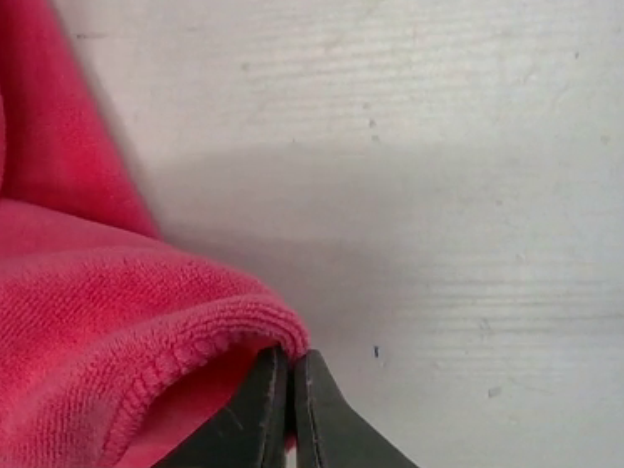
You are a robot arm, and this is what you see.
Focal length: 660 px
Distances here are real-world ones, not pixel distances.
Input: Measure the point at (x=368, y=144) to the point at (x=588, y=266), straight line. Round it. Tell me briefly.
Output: Roughly 8 cm in a straight line.
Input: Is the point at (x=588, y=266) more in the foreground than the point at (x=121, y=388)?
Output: Nope
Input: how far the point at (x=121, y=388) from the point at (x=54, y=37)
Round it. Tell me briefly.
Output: About 13 cm, straight-line.
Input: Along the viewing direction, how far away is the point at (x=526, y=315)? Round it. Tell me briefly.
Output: It's roughly 22 cm from the lens.
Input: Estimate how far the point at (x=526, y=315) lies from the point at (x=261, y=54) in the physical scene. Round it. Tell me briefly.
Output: Around 12 cm.
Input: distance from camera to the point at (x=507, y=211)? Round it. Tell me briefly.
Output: Looks like 22 cm.
